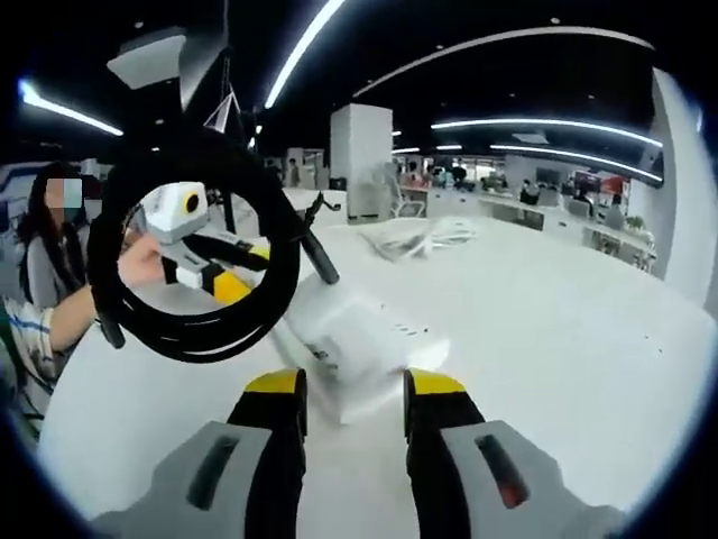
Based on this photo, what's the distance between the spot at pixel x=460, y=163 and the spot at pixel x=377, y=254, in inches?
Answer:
209.7 in
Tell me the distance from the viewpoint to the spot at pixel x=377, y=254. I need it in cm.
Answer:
41.3 cm
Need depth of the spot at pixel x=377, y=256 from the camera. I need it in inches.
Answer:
15.9 in
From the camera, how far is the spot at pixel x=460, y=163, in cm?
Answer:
459.7 cm
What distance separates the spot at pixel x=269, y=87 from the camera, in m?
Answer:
2.931 m
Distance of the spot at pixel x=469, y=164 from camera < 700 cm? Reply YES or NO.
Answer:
YES
